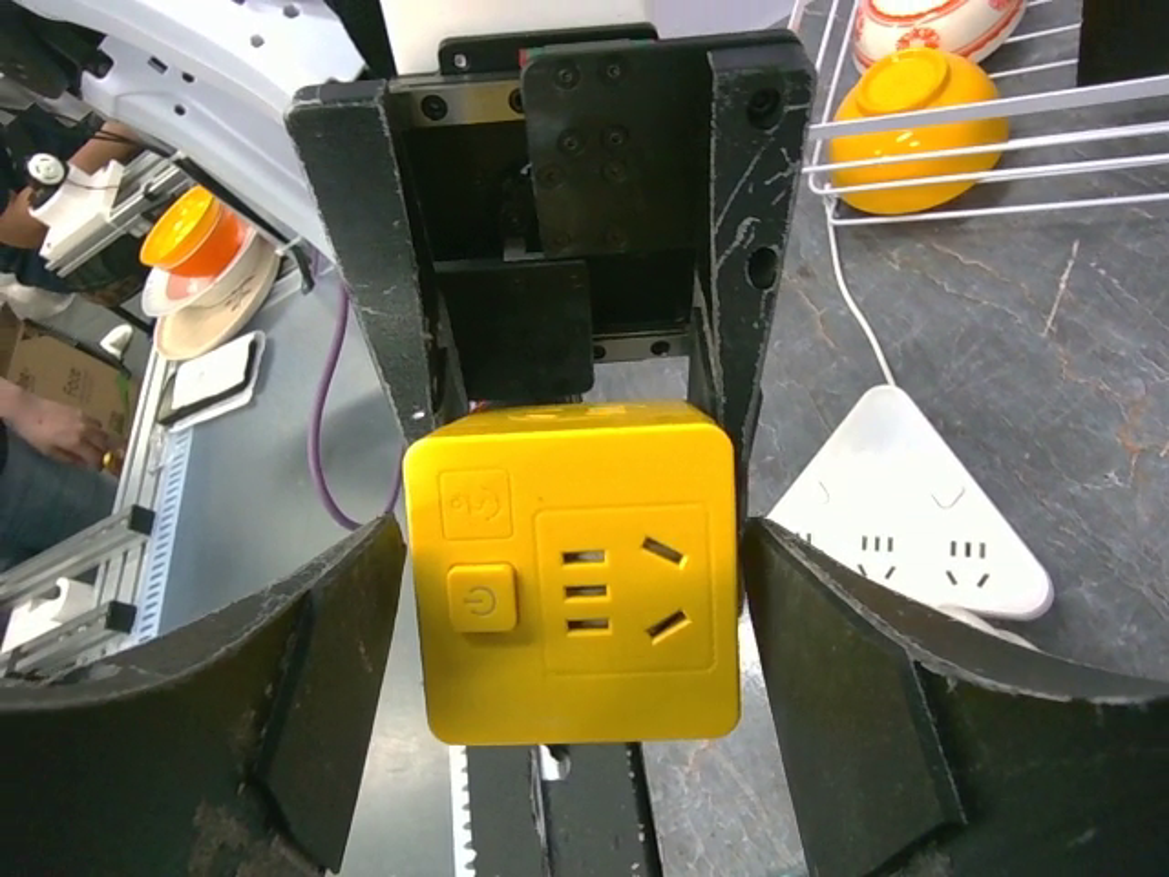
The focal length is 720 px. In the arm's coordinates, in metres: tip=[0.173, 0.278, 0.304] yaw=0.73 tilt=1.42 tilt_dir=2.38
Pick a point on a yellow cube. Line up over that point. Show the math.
Yellow cube: at (574, 525)
Going straight down, the gripper lands at: (572, 539)
Offset right in the picture ≈ 0.010 m
Offset up in the picture ≈ -0.007 m
Picture right, in the arm's axes = (cos(yaw), sin(yaw)) = (cos(0.73), sin(0.73)) = (0.745, 0.667)
Picture up, in the arm's axes = (-sin(yaw), cos(yaw)) = (-0.667, 0.745)
Move = offset right * picture right + offset up * picture up = 0.010 * (0.745, 0.667) + (-0.007) * (-0.667, 0.745) = (0.012, 0.001) m
Target = tip + move = (0.173, 0.278) + (0.012, 0.001) = (0.185, 0.279) m
Length of the move = sqrt(0.012^2 + 0.001^2) = 0.012 m
Already lined up (within 0.02 m)? 0.012 < 0.02, so yes
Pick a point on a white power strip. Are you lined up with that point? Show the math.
White power strip: at (886, 501)
Going straight down, the gripper lands at: (572, 539)
Offset right in the picture ≈ 0.056 m
Offset up in the picture ≈ 0.103 m
Picture right, in the arm's axes = (cos(yaw), sin(yaw)) = (cos(0.73), sin(0.73)) = (0.745, 0.667)
Picture up, in the arm's axes = (-sin(yaw), cos(yaw)) = (-0.667, 0.745)
Move = offset right * picture right + offset up * picture up = 0.056 * (0.745, 0.667) + 0.103 * (-0.667, 0.745) = (-0.027, 0.114) m
Target = tip + move = (0.173, 0.278) + (-0.027, 0.114) = (0.146, 0.392) m
Length of the move = sqrt((-0.027)^2 + 0.114^2) = 0.117 m
Lined up (within 0.02 m)? 0.117 >= 0.02, so no
